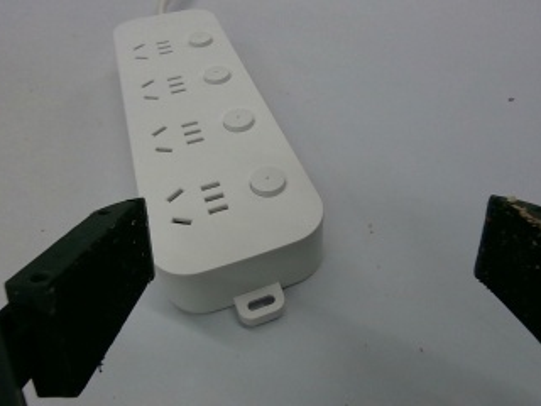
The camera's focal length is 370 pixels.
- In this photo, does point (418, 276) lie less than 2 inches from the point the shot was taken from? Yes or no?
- no
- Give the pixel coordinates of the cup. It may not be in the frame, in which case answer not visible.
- not visible
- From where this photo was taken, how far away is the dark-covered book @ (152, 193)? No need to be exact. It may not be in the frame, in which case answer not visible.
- not visible
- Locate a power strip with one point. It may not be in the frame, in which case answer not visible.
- (212, 144)
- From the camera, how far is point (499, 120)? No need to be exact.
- 9 inches
